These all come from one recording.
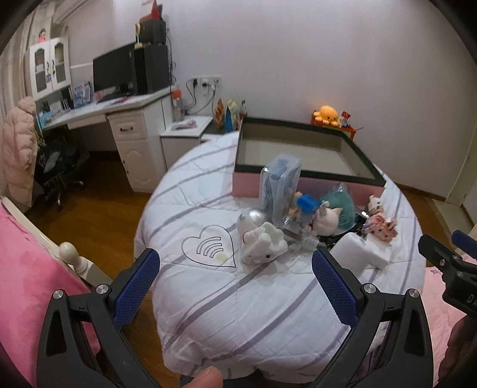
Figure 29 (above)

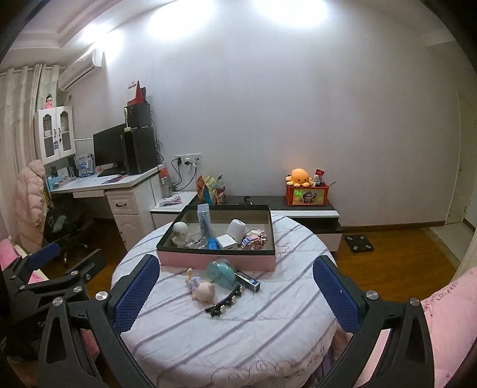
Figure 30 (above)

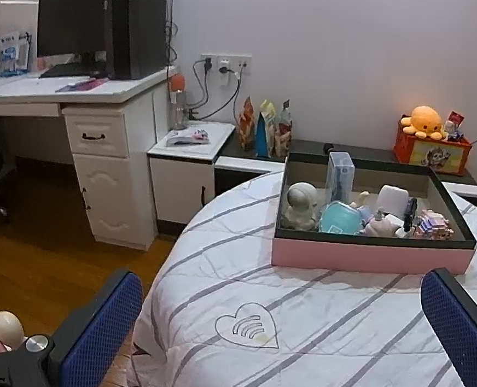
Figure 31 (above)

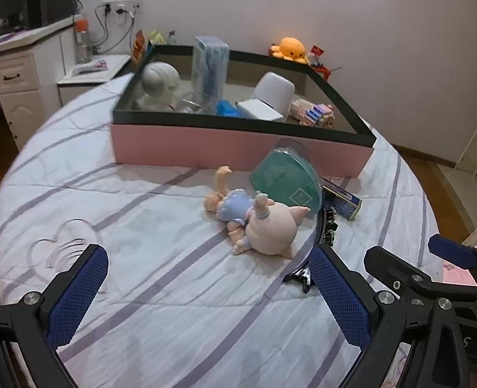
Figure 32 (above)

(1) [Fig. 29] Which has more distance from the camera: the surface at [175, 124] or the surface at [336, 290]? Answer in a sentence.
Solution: Between the surface at [336, 290] and the surface at [175, 124], the object deeper in the scene is the surface at [175, 124].
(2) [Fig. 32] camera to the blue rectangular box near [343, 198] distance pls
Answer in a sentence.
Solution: The distance between the lens and the blue rectangular box near [343, 198] is 8.8 inches.
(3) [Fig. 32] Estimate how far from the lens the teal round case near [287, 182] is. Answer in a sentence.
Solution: The distance between the lens and the teal round case near [287, 182] is 8.0 inches.
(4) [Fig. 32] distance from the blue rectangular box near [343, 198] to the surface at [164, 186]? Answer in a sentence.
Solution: The real-world distance between the blue rectangular box near [343, 198] and the surface at [164, 186] is approximately 6.6 inches.
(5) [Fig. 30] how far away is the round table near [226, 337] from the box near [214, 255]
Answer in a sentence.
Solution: As the crow flies, the box near [214, 255] to the round table near [226, 337] is 7.2 inches.
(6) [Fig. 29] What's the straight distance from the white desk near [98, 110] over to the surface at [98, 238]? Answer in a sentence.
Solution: The direct distance between the white desk near [98, 110] and the surface at [98, 238] works out to 34.4 inches.
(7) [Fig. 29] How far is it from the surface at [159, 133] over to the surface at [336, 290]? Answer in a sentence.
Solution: The surface at [336, 290] lies at a distance from the surface at [159, 133] of about 51.2 inches.
